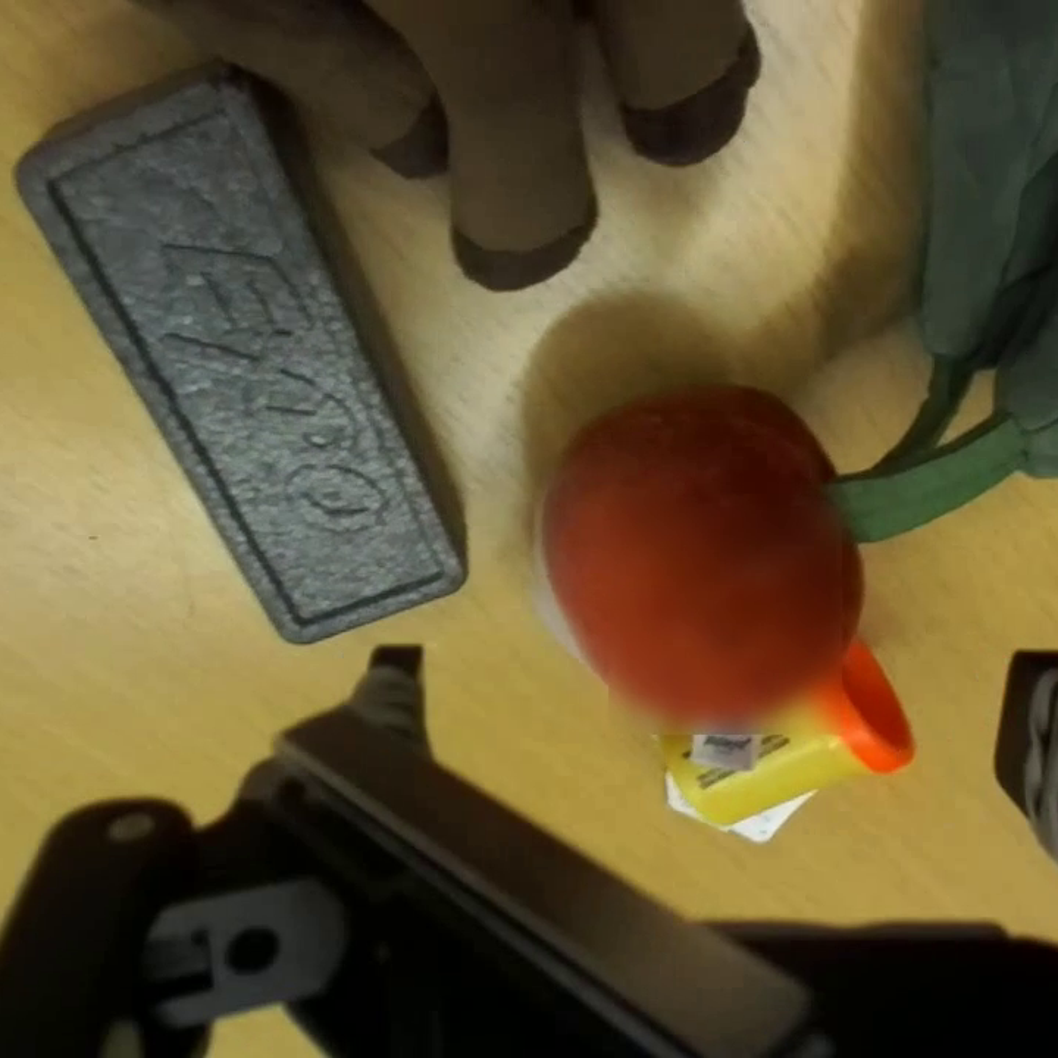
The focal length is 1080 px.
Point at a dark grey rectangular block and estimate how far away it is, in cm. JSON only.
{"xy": [165, 193], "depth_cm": 21.1}
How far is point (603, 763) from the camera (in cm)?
33.3
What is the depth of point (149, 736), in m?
0.32
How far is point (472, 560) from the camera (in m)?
0.29
